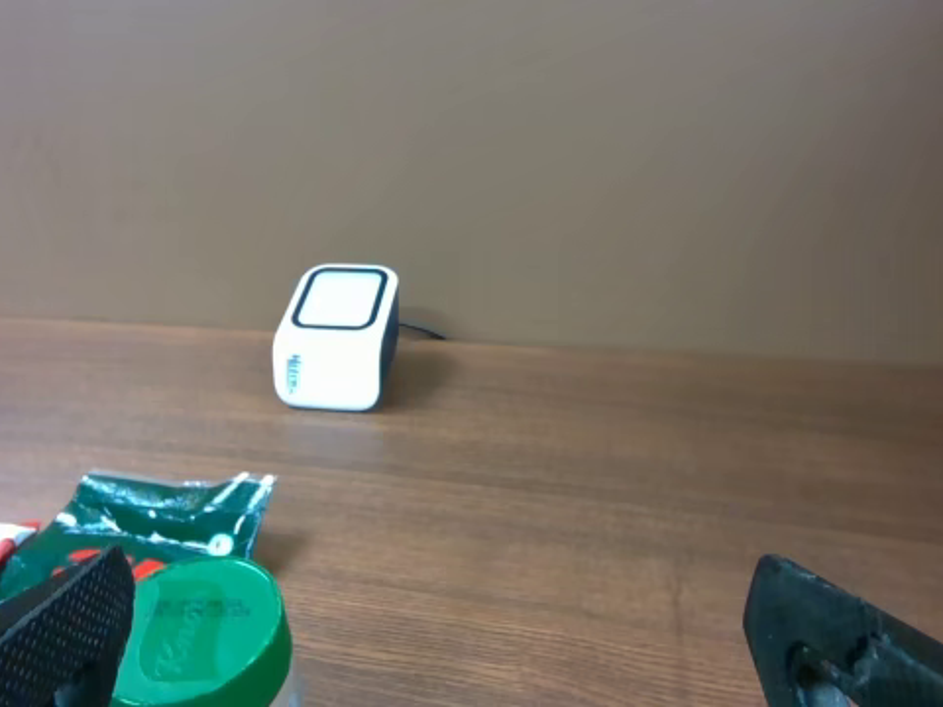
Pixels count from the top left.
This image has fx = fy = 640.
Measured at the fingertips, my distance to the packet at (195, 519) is 0.31 meters.
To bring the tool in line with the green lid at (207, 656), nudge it left.
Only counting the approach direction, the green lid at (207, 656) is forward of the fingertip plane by 0.08 meters.
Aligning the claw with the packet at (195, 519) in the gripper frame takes 0.14 meters left and 0.17 meters down.
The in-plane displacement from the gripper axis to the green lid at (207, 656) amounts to 0.08 meters left and 0.11 meters down.
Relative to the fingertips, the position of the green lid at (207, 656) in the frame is lower.
